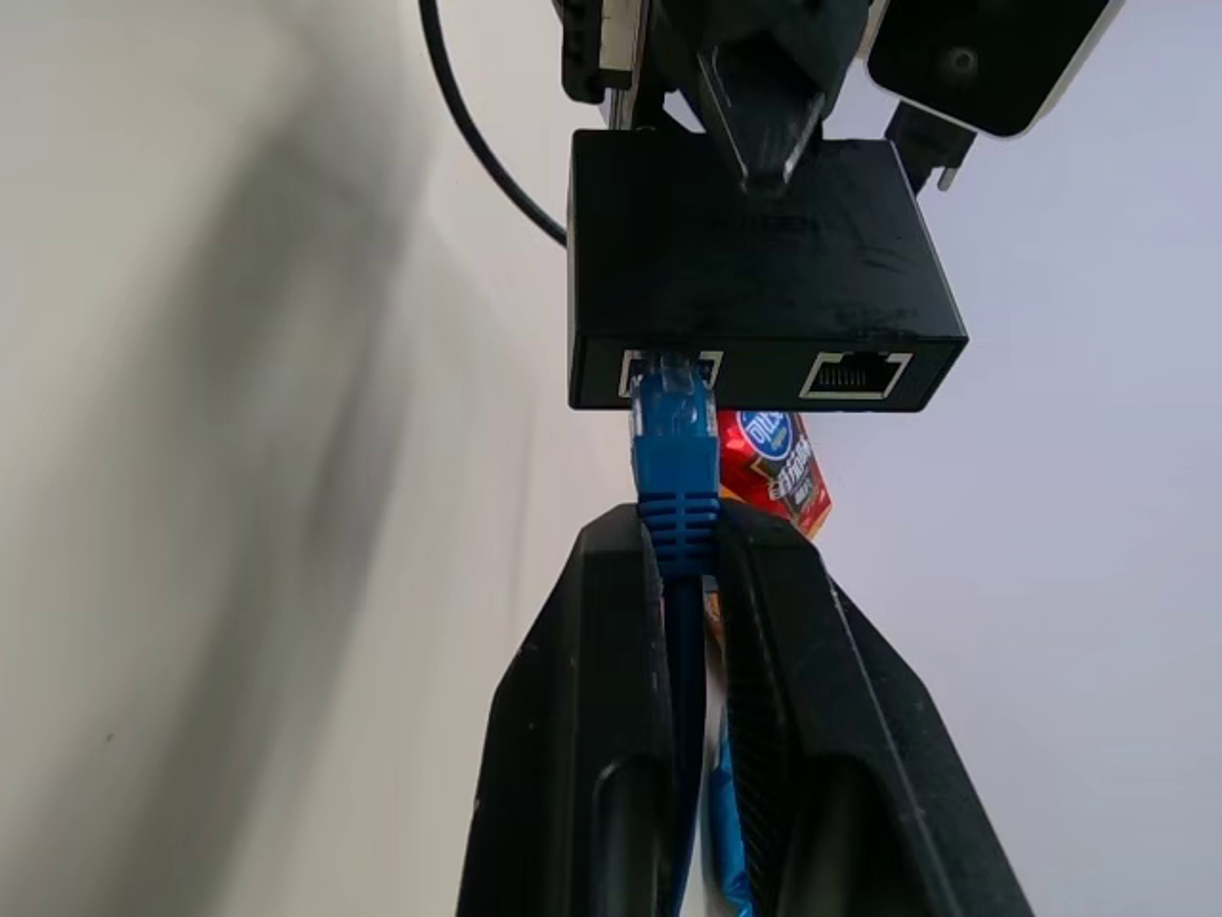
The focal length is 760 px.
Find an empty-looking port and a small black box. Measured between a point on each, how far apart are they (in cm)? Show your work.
Empty-looking port: pixel (842, 377), depth ≈ 12.0 cm
Small black box: pixel (808, 295), depth ≈ 11.2 cm
Difference in the image plane ≈ 1.4 cm
Depth difference = 12.0 - 11.2 = 0.8 cm
Distance = sqrt(difference in the image plane^2 + depth difference^2) = sqrt(1.4^2 + 0.8^2) = 1.6 cm
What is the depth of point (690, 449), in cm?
9.7
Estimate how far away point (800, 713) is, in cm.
6.1
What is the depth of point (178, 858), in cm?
12.8
